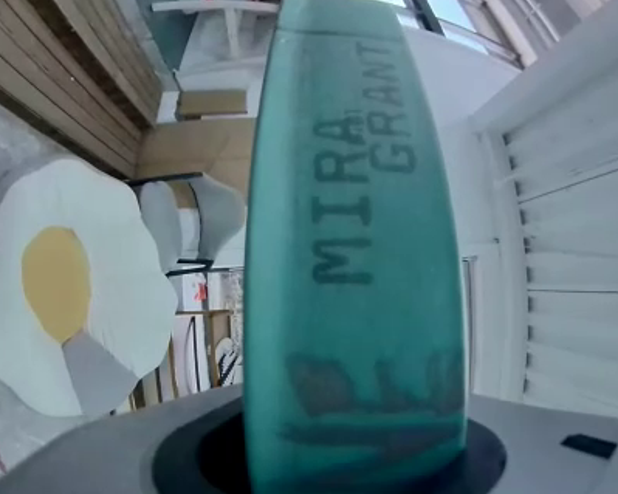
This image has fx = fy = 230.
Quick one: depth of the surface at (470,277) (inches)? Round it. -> Approx. 65 inches
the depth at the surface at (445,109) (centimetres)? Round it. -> Approx. 166 centimetres
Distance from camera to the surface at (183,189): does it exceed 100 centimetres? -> Yes
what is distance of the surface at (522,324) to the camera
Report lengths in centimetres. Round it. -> Approx. 135 centimetres
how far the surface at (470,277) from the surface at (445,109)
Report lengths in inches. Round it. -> Approx. 57 inches
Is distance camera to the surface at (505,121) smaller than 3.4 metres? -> Yes
